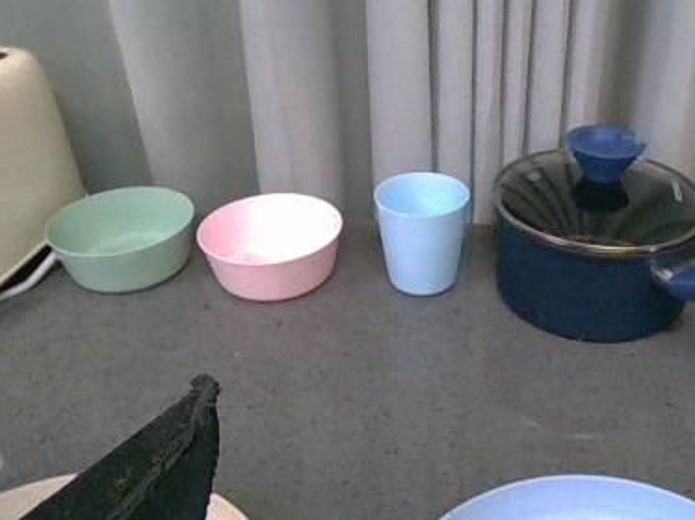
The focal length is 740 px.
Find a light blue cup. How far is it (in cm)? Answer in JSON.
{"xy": [422, 255], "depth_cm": 57.4}
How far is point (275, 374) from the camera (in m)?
0.515
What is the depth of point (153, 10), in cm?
61.7
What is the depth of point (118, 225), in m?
0.661
